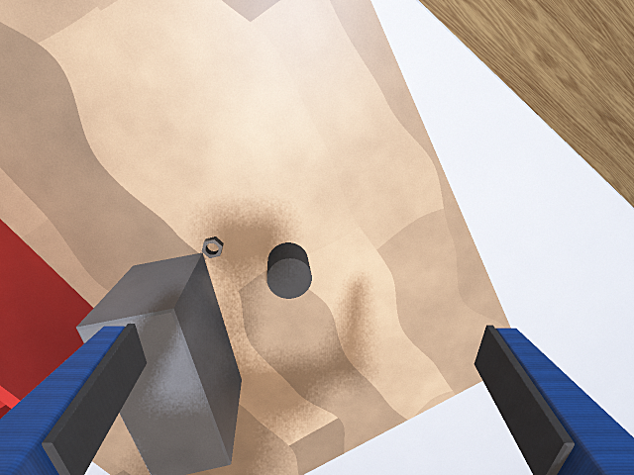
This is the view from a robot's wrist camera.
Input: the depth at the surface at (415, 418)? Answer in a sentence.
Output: The camera sees the surface at (415, 418) at a depth of 0.324 m.
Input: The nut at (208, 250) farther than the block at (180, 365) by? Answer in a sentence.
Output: In this image, the nut at (208, 250) is behind the block at (180, 365) by roughly 0.055 m.
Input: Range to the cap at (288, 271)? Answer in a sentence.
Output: The cap at (288, 271) has a depth from the camera of 0.222 m.
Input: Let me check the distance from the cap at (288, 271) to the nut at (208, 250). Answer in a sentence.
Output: The vector from the cap at (288, 271) to the nut at (208, 250) has a length of 0.062 m.
